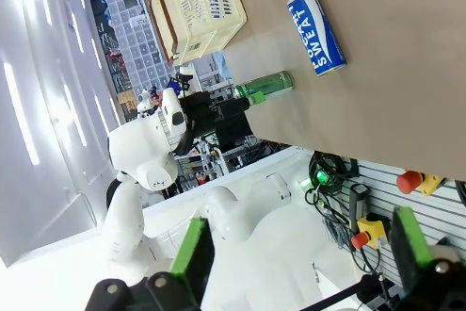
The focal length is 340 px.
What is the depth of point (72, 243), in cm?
150.2
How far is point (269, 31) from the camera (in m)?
0.75
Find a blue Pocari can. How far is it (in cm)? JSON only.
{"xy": [306, 10], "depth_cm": 51.1}
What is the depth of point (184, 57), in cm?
94.9
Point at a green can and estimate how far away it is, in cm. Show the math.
Pixel: (270, 86)
Opposite edges: (239, 95), (292, 79)
Size in the image = √((292 − 239)² + (95 − 79)²) = 55 px
Actual size ≈ 12.3 cm
Distance = focal length × actual size ÷ size in the image = 340 × 12.3 ÷ 55 = 76.0 cm
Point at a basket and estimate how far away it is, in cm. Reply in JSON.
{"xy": [197, 11], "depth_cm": 79.4}
